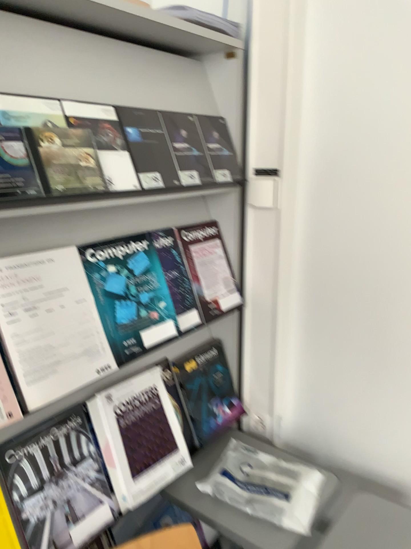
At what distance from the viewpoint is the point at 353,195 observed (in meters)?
1.21

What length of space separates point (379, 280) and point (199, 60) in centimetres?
77

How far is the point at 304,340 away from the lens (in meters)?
1.38

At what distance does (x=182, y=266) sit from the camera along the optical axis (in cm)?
120

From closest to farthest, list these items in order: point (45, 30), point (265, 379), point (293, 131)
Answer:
point (45, 30), point (293, 131), point (265, 379)

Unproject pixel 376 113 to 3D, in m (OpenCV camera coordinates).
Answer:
(0.43, -0.39, 1.13)

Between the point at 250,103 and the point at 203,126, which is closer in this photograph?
the point at 203,126

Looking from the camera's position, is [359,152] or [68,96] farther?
[359,152]

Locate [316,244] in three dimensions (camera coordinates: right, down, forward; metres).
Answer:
(0.32, -0.07, 1.30)

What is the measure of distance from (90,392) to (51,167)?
20.9 inches

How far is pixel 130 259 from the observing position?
1.06 metres

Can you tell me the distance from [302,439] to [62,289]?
946 mm

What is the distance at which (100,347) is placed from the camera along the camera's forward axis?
0.94 metres

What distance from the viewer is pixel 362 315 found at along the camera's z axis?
1257 mm

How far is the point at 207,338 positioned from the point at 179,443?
34 centimetres

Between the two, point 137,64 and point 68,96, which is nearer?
point 68,96

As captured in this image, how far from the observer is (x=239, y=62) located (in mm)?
1268

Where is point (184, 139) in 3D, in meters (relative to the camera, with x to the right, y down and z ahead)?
(-0.05, -0.31, 1.11)

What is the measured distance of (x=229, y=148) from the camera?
49.6 inches

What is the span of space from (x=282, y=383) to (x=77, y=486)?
662 mm

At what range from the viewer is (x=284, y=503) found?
43.6 inches

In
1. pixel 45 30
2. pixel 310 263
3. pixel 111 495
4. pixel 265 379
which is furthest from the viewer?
pixel 265 379

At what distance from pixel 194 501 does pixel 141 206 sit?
0.77 meters
